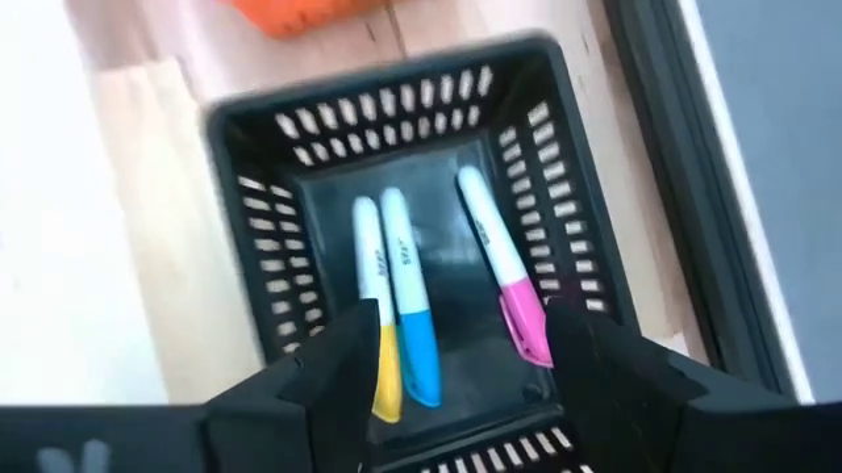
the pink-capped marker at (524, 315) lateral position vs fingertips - Right: 3 centimetres.
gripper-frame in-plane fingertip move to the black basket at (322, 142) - Left: 5 centimetres; up: 3 centimetres.
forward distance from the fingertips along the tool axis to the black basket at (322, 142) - 6 centimetres.
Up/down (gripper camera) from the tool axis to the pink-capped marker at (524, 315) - Down.
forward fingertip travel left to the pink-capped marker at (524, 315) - 5 centimetres.
